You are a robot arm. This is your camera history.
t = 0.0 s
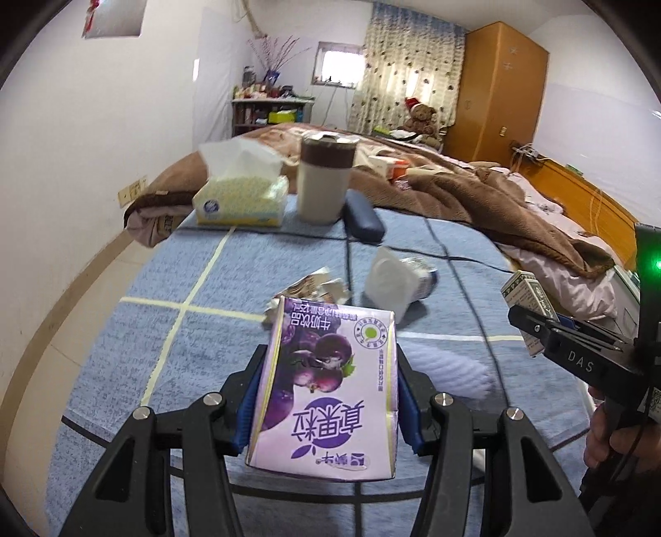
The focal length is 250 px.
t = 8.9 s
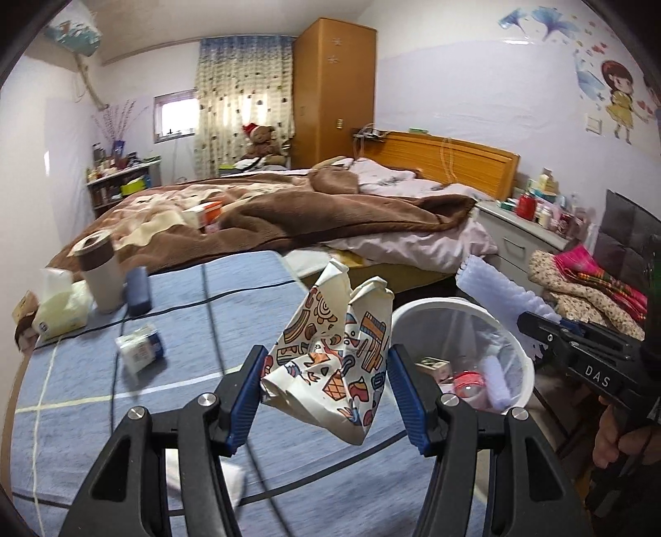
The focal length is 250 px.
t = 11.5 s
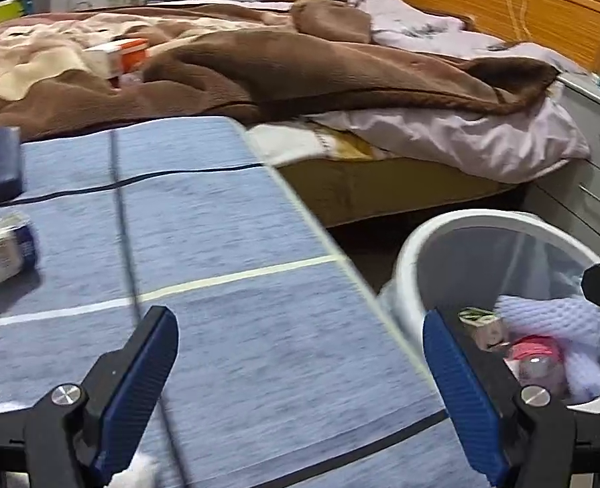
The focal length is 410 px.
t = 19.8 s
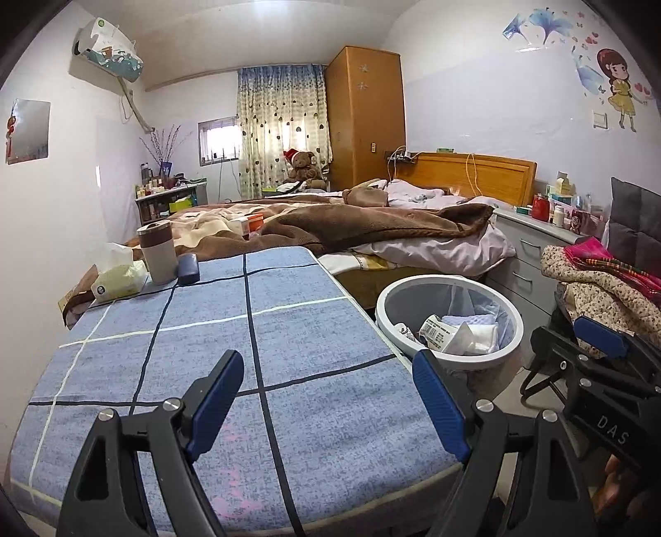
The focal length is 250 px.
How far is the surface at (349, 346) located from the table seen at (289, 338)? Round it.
8 centimeters
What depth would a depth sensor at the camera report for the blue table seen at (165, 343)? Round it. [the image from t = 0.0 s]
19 centimeters
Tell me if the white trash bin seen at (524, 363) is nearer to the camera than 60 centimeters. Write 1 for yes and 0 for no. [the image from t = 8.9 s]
1
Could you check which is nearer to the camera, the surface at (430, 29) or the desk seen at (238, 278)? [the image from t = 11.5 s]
the desk seen at (238, 278)
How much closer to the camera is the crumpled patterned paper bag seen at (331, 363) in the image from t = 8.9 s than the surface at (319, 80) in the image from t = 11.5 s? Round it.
62 centimeters
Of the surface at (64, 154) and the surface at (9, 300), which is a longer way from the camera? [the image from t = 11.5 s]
the surface at (64, 154)
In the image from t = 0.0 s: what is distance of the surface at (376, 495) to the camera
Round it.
12 centimeters
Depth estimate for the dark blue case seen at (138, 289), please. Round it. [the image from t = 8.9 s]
36 centimeters
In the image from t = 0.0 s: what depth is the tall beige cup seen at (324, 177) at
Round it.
34 centimeters
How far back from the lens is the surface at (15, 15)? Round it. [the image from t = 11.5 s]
158 centimeters
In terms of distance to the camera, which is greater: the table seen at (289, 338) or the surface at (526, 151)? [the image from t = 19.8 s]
the surface at (526, 151)
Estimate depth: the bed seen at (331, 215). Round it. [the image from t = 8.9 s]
75 centimeters
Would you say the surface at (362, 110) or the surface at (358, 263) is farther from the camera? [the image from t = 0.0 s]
the surface at (362, 110)
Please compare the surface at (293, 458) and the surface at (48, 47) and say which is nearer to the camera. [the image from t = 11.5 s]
the surface at (293, 458)
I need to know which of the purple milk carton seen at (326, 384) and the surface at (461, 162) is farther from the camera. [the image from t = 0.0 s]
the surface at (461, 162)
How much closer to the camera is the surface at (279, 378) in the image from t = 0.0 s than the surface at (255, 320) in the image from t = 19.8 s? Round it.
28 centimeters
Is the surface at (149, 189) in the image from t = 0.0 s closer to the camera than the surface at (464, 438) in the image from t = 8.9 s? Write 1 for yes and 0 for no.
0
